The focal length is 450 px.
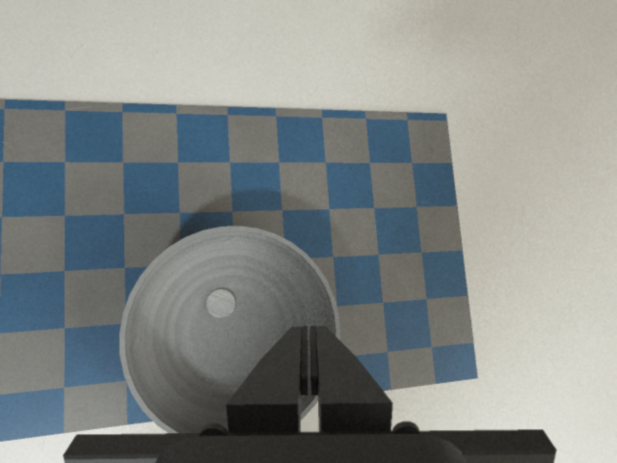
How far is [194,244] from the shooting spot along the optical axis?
0.968ft

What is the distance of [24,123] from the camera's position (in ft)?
1.018

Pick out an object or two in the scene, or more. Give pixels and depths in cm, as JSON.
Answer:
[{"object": "coin", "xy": [220, 303], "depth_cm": 31.7}, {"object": "bowl", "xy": [205, 348], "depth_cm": 31.3}]

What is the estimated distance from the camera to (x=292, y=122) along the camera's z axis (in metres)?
0.358

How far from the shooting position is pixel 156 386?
28.5 cm

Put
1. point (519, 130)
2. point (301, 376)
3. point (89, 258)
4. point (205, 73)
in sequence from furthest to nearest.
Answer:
point (519, 130) → point (205, 73) → point (89, 258) → point (301, 376)

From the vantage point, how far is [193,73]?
0.346 m

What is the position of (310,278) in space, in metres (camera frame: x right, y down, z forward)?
(0.002, 0.032, 0.312)

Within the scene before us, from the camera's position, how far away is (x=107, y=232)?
12.30 inches

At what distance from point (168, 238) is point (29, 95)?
0.139 metres

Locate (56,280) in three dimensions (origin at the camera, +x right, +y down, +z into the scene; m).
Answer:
(-0.169, 0.033, 0.300)

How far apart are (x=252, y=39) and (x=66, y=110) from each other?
151 millimetres

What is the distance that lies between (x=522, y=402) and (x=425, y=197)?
18.7cm

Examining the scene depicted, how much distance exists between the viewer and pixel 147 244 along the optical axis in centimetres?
31.8

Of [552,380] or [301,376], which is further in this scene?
[552,380]

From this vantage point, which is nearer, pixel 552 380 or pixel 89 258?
pixel 89 258

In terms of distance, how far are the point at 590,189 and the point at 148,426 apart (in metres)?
0.425

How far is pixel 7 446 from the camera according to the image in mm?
281
